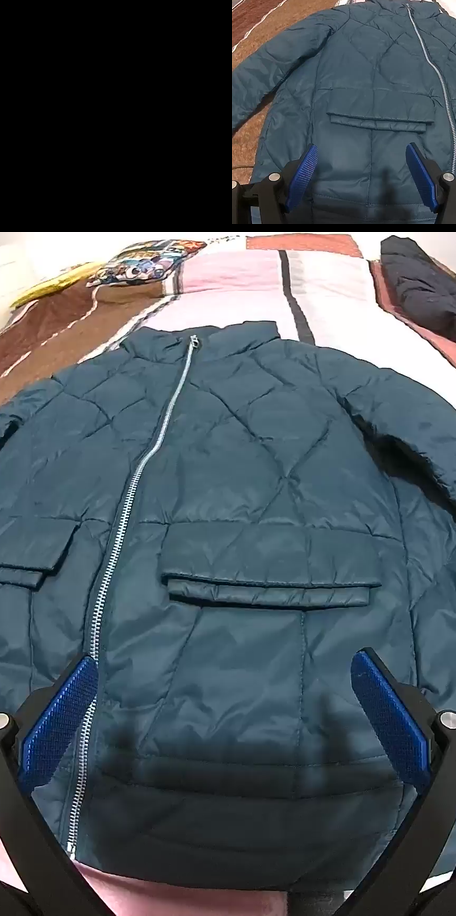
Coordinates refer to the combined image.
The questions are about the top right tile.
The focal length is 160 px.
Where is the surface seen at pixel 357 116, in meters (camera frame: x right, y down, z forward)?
(0.016, 0.005, 0.185)

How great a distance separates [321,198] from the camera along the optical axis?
0.147 metres

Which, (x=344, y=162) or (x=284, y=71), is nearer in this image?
(x=344, y=162)

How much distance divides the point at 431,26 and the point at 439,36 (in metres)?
0.050

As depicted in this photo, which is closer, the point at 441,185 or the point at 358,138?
the point at 441,185

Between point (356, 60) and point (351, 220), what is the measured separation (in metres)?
0.226

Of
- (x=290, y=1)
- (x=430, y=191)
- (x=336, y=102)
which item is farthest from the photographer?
(x=290, y=1)

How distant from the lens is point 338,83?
0.220 metres

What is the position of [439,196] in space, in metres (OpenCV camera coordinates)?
(0.046, 0.042, 0.057)

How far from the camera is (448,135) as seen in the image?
172mm

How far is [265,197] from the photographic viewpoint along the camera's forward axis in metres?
0.059

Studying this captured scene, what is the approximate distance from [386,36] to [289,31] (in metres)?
0.203

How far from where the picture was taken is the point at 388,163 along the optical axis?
16.3cm

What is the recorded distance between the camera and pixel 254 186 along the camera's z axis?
72 millimetres

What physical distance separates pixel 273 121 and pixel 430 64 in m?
0.277

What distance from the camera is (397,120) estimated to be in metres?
0.180

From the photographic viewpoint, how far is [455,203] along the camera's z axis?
0.155 ft

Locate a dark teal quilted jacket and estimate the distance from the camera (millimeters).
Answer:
(375, 83), 216 millimeters
